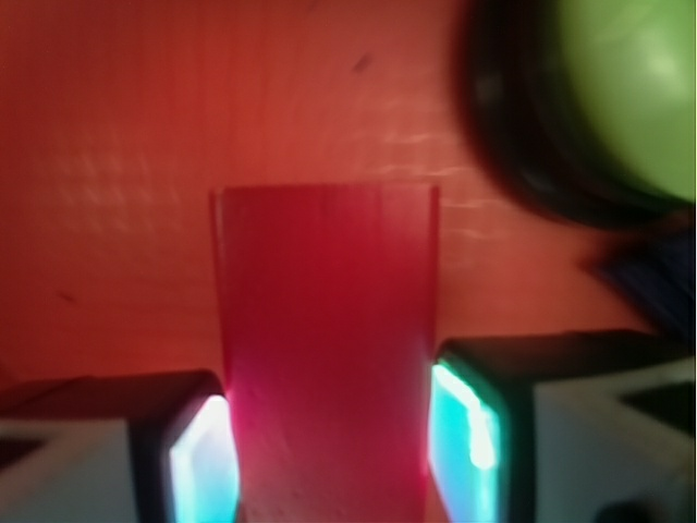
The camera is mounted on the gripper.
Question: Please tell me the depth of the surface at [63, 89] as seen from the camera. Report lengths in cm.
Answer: 9.1 cm

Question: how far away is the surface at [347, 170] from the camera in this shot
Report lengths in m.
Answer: 0.099 m

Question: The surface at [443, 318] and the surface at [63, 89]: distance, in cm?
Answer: 12.7 cm

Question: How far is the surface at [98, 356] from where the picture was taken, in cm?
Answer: 11.2 cm

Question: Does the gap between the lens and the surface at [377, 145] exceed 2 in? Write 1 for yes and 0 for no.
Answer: 1

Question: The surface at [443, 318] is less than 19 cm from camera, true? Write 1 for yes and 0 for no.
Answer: 1

